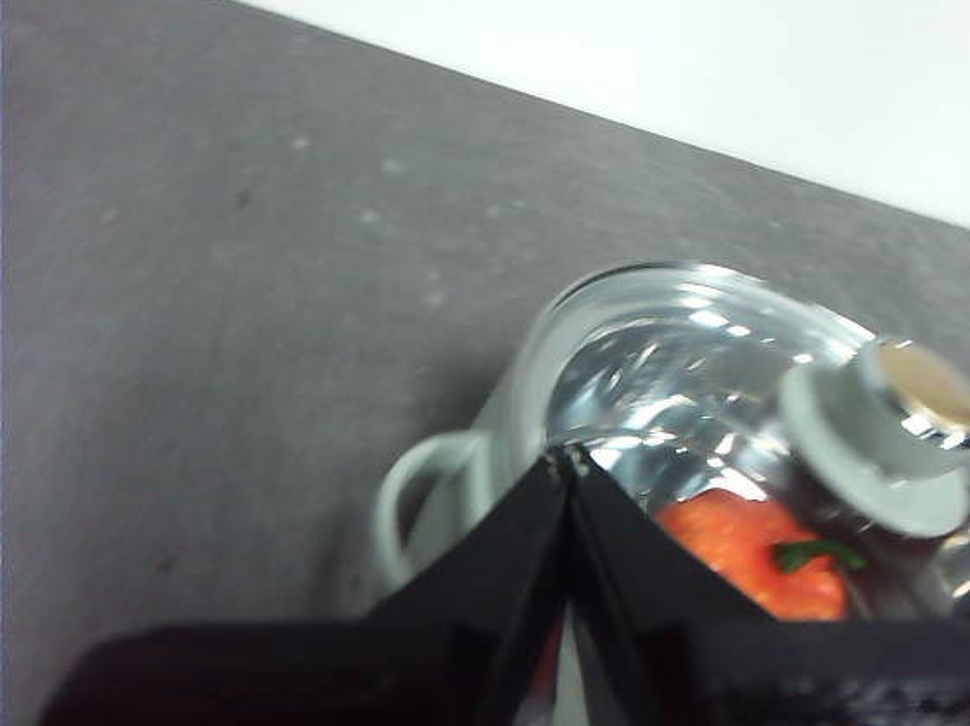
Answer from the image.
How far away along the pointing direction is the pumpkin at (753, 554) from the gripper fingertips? approximately 129 mm
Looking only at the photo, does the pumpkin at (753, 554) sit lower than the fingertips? yes
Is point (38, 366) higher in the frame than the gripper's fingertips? yes
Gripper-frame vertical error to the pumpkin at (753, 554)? down by 116 mm
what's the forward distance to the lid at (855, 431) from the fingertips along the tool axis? approximately 105 mm
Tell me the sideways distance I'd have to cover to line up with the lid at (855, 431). right by 91 mm
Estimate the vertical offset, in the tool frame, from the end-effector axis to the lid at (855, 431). down by 51 mm
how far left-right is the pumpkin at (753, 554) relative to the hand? right by 70 mm
